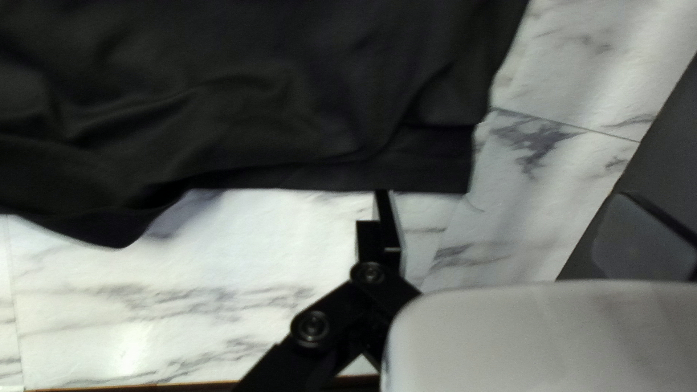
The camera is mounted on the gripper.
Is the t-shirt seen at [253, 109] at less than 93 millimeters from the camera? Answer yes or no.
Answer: no
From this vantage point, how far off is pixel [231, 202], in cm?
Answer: about 26.4 centimeters
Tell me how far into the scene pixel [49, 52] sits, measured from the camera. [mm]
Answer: about 182 millimeters
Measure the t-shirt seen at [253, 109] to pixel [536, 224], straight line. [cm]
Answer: about 27.3 centimeters
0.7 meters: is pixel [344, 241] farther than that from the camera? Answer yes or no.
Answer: no
